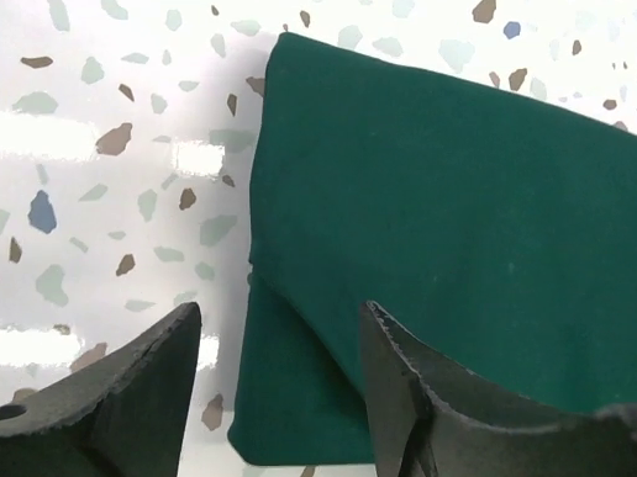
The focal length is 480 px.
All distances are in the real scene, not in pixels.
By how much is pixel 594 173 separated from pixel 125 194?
10.17 inches

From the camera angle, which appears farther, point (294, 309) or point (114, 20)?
point (114, 20)

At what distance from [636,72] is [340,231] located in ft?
1.043

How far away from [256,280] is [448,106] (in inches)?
5.08

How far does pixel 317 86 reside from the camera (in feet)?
0.707

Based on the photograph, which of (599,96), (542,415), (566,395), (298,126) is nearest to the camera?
(542,415)

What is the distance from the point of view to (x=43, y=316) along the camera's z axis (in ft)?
0.801

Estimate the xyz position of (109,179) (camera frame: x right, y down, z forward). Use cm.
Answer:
(-11.1, -3.2, 25.2)

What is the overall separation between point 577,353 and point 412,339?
0.664ft

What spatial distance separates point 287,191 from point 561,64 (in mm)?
263

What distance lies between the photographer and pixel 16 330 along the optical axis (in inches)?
9.45

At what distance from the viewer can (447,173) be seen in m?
0.238

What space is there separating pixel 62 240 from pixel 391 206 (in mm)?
169

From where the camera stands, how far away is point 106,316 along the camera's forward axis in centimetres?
25.4

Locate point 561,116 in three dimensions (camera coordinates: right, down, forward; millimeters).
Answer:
(135, -68, 269)

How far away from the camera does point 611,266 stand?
27.4 centimetres

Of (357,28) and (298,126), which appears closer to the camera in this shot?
(298,126)

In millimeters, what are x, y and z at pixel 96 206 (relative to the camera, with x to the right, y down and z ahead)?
(-117, -17, 251)

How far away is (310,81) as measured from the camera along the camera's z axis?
21.5cm

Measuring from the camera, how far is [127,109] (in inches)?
9.99

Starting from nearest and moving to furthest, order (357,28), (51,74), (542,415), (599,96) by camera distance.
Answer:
(542,415)
(51,74)
(357,28)
(599,96)

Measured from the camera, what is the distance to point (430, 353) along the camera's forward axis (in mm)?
102

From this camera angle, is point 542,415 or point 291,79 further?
point 291,79
